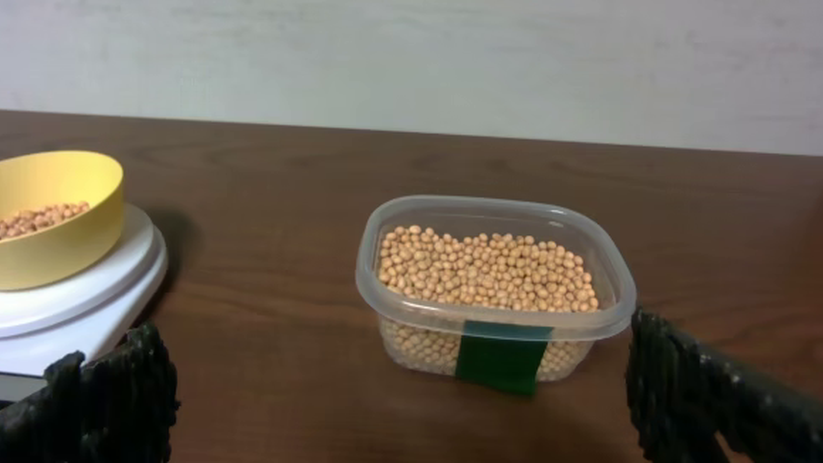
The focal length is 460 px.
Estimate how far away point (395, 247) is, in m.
0.310
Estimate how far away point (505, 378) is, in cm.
27.3
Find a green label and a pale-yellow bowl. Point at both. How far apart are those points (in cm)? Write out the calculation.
Green label: pixel (498, 362), depth ≈ 26.1 cm
Pale-yellow bowl: pixel (31, 181), depth ≈ 34.0 cm
Offset in the image plane ≈ 34.6 cm
Depth offset = 34.0 − 26.1 = 7.9 cm
Distance = √(offset in the image plane² + depth offset²) = √(34.6² + 7.9²) = 35.5 cm
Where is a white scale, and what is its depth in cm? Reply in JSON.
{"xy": [10, 333], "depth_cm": 27.2}
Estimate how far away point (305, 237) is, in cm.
41.0
